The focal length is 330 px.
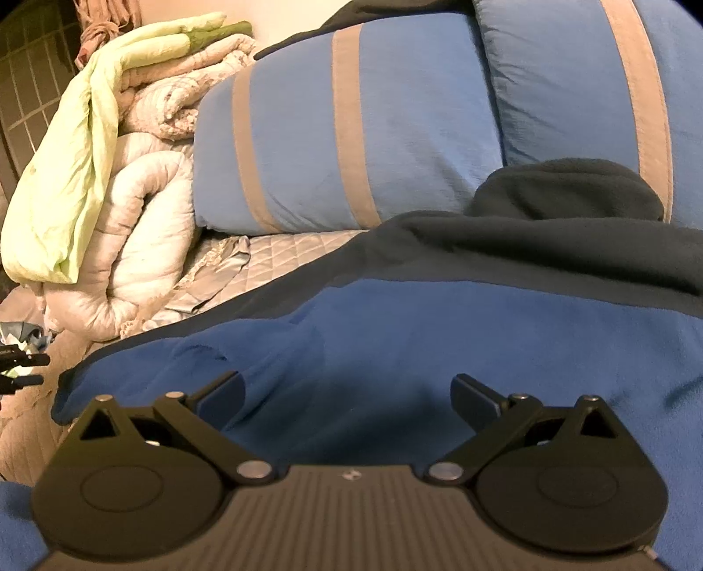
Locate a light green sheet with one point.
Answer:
(65, 175)

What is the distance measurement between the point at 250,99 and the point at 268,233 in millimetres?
235

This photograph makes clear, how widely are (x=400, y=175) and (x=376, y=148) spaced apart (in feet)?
0.146

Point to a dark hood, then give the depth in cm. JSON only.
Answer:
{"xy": [567, 188], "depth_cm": 22.4}

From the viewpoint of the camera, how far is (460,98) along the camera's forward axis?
0.303m

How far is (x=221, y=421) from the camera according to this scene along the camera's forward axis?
0.334 ft

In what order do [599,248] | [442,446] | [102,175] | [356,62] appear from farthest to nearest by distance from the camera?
[102,175], [356,62], [599,248], [442,446]

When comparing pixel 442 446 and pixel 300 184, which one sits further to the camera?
pixel 300 184

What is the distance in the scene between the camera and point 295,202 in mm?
464

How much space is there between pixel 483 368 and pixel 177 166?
1.982 ft

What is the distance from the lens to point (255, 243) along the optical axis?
0.544 meters

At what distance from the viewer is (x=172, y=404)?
7.8cm

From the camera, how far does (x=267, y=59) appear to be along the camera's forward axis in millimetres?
403

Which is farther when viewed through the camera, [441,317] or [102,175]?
[102,175]

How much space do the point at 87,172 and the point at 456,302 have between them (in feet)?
1.946

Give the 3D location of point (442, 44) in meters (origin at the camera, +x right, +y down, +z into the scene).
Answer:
(0.107, -0.303, 0.291)

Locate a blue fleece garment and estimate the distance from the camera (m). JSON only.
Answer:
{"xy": [439, 334], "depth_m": 0.221}

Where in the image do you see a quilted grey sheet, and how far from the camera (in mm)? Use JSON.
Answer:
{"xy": [280, 260], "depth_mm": 476}

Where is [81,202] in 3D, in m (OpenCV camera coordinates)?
(-0.448, -0.159, 0.385)

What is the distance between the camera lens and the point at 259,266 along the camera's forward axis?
48.6 cm

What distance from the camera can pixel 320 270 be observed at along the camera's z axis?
1.179ft

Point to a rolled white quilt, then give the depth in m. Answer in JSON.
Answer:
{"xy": [144, 220], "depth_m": 0.514}
